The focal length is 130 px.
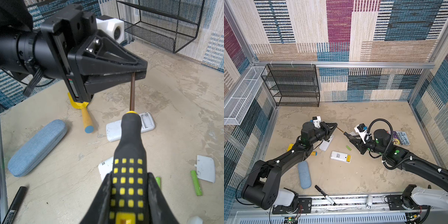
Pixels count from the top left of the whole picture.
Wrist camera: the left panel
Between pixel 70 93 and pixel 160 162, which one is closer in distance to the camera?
pixel 70 93

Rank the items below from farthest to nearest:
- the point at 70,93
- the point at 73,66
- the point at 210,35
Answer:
the point at 210,35 > the point at 70,93 > the point at 73,66

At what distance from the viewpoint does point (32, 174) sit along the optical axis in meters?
0.353

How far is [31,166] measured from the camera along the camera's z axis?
348 millimetres

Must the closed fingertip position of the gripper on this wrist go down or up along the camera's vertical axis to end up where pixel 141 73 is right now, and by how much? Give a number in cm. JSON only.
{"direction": "up", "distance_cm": 9.5}

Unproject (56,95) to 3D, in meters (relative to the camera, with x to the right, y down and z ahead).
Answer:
(-0.217, -0.063, 0.542)

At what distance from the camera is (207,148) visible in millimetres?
274

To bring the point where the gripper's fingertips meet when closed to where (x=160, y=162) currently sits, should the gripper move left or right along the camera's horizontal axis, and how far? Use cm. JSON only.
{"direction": "right", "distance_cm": 10.3}

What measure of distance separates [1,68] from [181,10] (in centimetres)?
58.3

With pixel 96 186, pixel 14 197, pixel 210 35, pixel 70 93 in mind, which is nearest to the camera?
pixel 70 93

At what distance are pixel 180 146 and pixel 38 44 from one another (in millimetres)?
327

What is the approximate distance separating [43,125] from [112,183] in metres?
0.437

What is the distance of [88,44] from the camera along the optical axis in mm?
146

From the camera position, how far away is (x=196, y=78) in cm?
41.6

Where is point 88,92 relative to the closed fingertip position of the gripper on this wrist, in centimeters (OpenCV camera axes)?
(-4.1, -7.4, 7.5)

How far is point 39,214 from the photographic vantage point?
29.0 cm

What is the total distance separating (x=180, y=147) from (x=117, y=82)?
0.239 metres

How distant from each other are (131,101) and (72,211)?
27.0 cm

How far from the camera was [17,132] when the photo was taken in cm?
45.9

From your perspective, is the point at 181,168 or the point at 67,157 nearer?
the point at 181,168

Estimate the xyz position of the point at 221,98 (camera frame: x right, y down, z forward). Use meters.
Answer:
(0.335, -0.039, 0.343)

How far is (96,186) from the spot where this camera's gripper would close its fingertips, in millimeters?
230

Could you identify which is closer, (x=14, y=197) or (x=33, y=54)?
(x=33, y=54)

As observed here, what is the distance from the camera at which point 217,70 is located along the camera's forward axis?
0.416 m

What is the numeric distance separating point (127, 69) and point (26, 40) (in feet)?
0.402

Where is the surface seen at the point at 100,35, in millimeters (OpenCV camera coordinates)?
(-14, -92, 165)

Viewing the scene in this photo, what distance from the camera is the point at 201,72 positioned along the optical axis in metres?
0.431
